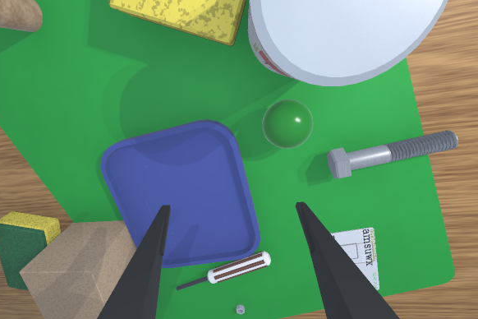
Distance from the claw tips to the box at column 79, row 271 is estimated at 16.1 cm.
Distance from the claw tips to the bolt at column 389, row 152 is estimated at 14.5 cm.
Distance from the claw tips to point column 39, row 248 is estimated at 25.5 cm.
